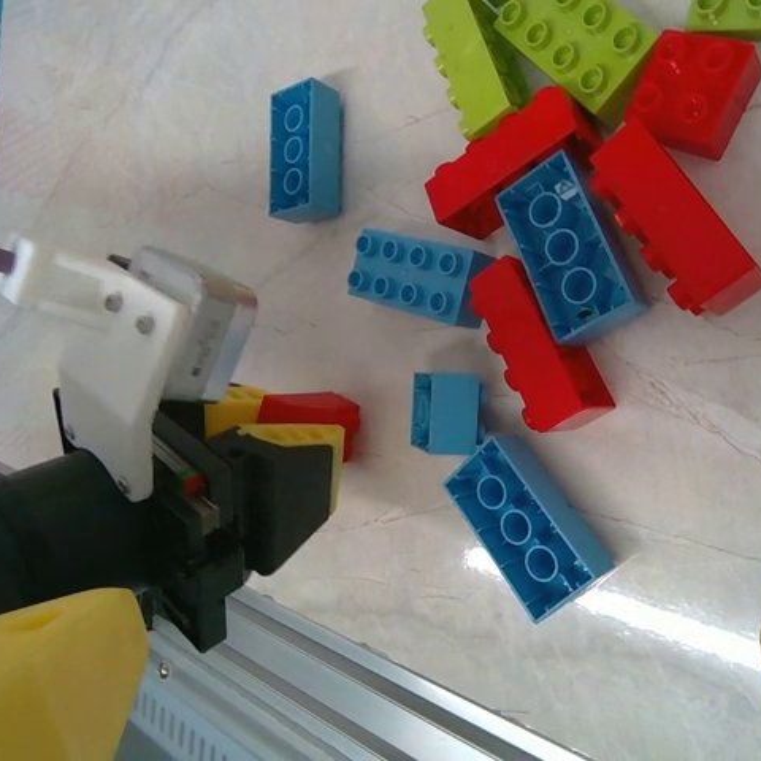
From the camera's view, relative to the red studded plastic brick @ (699, 78), the small blue plastic brick @ (549, 555) is on the left.
To line up with the gripper, the blue lego brick @ (587, 289) must be moved to the left in this image.
In image terms, the vertical direction the blue lego brick @ (587, 289) must move to reach the small blue plastic brick @ (549, 555) is down.
